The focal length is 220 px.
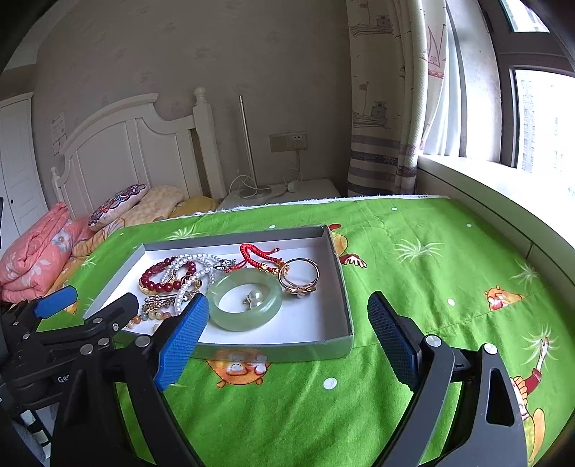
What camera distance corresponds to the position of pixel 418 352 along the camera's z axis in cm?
6.2

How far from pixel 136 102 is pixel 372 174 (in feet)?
4.001

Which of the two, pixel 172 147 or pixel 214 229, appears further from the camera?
pixel 172 147

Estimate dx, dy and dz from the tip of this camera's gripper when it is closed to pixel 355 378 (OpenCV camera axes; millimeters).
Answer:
(48, 70, 7)

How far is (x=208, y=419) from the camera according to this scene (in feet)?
0.373

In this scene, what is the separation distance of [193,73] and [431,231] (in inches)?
46.28

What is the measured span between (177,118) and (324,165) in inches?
31.59

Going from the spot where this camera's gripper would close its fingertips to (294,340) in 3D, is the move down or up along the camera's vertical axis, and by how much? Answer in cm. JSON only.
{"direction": "down", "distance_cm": 5.1}

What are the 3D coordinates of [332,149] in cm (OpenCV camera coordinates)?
(20.8, -42.7, 100.3)

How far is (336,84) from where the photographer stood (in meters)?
0.836

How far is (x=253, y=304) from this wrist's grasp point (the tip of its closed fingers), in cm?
8.7

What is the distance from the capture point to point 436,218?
32.9cm

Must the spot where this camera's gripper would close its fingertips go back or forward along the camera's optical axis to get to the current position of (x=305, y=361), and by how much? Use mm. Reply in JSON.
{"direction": "forward", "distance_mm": 28}

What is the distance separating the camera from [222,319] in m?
0.191

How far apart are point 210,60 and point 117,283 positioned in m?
1.074

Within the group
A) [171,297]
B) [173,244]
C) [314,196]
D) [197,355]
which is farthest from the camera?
[314,196]

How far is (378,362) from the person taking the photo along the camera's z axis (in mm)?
144

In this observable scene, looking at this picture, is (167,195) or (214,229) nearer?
(214,229)

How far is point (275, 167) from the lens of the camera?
3.443 feet

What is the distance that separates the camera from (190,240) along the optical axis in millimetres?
311

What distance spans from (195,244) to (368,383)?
0.939ft

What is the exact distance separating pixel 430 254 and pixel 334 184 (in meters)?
0.887

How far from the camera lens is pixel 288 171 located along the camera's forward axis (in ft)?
3.477

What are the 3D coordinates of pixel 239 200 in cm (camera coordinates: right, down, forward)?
(-22.2, -16.2, 94.9)

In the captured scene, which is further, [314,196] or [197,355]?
[314,196]

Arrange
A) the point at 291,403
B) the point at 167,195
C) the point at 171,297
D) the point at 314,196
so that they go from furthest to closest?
the point at 167,195
the point at 314,196
the point at 171,297
the point at 291,403

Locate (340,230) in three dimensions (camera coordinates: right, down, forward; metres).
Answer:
(0.076, -0.011, 0.328)
